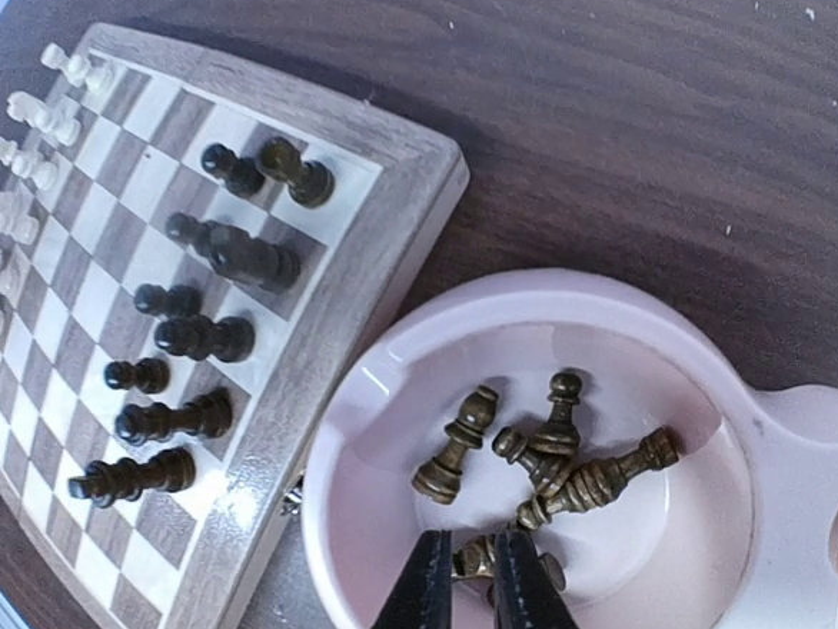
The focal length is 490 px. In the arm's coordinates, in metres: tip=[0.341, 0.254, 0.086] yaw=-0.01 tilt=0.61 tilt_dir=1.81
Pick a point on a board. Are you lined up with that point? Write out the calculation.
Board: pixel (166, 566)
Where the gripper would land if lowered straight down: (506, 484)
Offset right in the picture ≈ -0.143 m
Offset up in the picture ≈ -0.047 m
Picture right, in the arm's axes = (cos(yaw), sin(yaw)) = (cos(-0.01), sin(-0.01)) = (1.000, -0.010)
Picture up, in the arm's axes = (-sin(yaw), cos(yaw)) = (0.010, 1.000)
Move = offset right * picture right + offset up * picture up = -0.143 * (1.000, -0.010) + (-0.047) * (0.010, 1.000) = (-0.143, -0.046) m
New position = tip + move = (0.341, 0.254) + (-0.143, -0.046) = (0.198, 0.208) m
Distance to move = sqrt((-0.143)^2 + (-0.046)^2) = 0.150 m
Lined up (within 0.02 m)? 0.150 >= 0.02, so no
